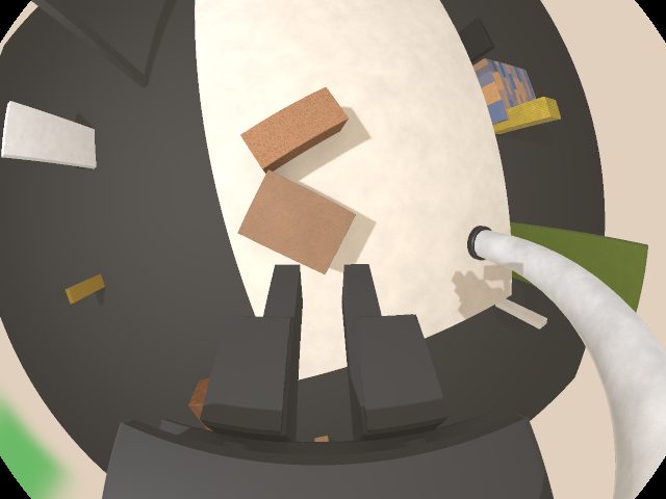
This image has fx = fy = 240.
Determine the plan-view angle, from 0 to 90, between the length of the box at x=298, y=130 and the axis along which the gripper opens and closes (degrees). 33
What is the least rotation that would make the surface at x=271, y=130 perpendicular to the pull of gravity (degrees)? 0
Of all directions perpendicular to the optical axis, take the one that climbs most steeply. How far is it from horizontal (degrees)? 14
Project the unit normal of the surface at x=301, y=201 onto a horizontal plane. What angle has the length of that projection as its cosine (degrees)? 90
